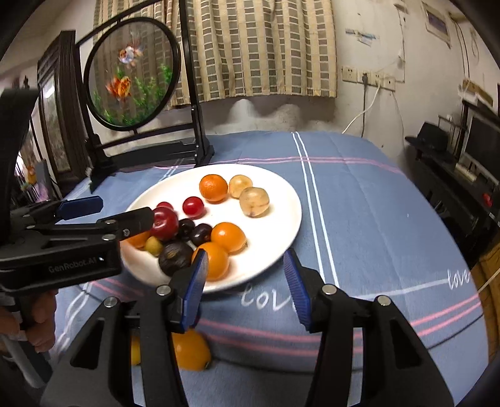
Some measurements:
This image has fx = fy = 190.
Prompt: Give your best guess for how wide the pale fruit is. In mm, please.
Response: 40

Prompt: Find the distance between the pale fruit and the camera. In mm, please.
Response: 255

